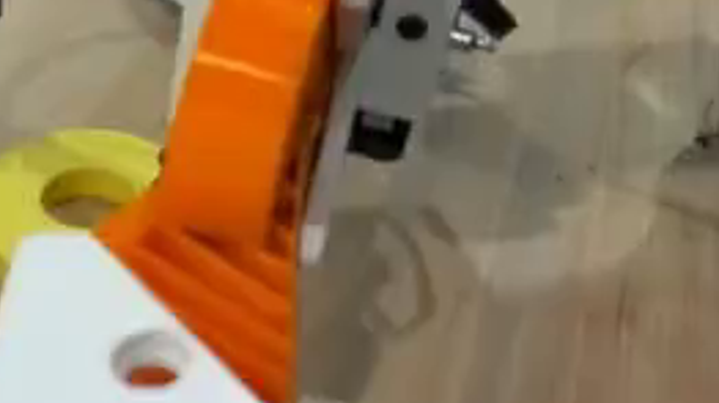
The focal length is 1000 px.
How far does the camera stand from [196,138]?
0.516 feet

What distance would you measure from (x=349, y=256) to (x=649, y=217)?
144mm

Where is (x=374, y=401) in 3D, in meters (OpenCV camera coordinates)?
(0.005, 0.069, 0.357)

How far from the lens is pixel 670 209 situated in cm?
46.9

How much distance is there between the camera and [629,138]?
50.9 cm

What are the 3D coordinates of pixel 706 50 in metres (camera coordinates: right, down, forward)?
(0.200, -0.088, 0.592)

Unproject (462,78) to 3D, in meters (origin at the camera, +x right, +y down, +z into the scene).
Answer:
(0.053, -0.065, 0.527)

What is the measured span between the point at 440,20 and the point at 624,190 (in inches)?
10.01

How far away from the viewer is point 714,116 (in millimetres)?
537

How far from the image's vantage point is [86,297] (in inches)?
6.27

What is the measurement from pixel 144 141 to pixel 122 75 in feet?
0.251

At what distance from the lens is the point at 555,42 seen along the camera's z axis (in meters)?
0.570

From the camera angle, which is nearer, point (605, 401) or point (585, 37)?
point (605, 401)

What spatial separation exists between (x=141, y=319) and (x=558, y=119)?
1.277 ft

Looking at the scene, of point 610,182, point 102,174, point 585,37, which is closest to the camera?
point 102,174

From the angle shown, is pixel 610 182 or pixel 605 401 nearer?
pixel 605 401

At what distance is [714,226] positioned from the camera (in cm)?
46.5

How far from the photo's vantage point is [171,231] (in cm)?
15.9

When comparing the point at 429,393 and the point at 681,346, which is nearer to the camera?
the point at 429,393

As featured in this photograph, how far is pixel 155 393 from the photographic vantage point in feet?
0.422

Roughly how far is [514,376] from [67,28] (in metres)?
0.289

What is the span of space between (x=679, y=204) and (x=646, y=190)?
15 mm

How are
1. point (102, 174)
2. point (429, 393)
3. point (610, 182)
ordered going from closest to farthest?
point (429, 393) < point (102, 174) < point (610, 182)
